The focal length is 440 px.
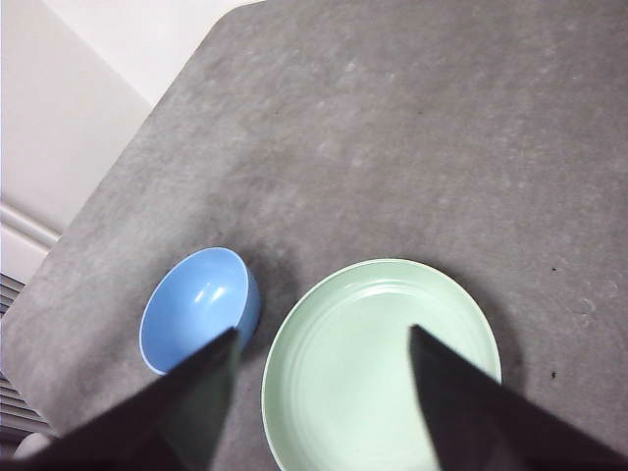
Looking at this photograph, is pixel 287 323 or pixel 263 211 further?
pixel 263 211

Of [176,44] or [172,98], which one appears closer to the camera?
[172,98]

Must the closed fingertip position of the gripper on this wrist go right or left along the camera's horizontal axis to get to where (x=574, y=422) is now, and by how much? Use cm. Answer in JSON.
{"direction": "right", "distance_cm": 16.4}

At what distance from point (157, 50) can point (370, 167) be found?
83.4 cm

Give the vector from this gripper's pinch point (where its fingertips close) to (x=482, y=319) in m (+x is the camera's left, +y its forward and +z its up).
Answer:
(-0.116, 0.201, -0.033)

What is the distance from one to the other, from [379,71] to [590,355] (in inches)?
16.62

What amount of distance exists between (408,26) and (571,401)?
499mm

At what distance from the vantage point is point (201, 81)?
81.8 centimetres

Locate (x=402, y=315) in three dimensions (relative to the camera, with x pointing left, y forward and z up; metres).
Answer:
(-0.070, 0.381, -0.070)

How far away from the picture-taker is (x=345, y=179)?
0.509 m

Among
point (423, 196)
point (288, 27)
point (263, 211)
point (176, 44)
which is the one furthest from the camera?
point (176, 44)

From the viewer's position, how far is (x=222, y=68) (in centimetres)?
80.7

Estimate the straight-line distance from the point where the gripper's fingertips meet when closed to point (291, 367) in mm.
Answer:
288

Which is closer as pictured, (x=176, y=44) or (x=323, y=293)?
(x=323, y=293)

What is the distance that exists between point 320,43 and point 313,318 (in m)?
0.468

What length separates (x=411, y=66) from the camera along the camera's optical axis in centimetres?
55.6

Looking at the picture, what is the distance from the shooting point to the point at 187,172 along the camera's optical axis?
2.234 ft

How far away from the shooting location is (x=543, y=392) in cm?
30.8

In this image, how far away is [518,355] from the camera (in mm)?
328

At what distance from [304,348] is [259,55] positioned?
0.556 m

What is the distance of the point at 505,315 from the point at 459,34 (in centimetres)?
36.5

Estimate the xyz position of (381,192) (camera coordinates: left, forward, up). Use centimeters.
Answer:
(-6.4, 47.3, 4.4)

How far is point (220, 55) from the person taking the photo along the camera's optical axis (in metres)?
0.839

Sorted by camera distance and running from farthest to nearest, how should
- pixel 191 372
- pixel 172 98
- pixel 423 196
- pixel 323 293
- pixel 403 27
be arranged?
pixel 172 98 > pixel 403 27 > pixel 423 196 > pixel 323 293 > pixel 191 372

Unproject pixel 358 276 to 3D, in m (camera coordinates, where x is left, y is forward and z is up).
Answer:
(-0.034, 0.406, -0.039)

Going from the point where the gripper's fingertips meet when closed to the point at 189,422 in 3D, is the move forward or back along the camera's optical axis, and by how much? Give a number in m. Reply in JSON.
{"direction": "back", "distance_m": 0.035}

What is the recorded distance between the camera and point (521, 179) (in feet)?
1.315
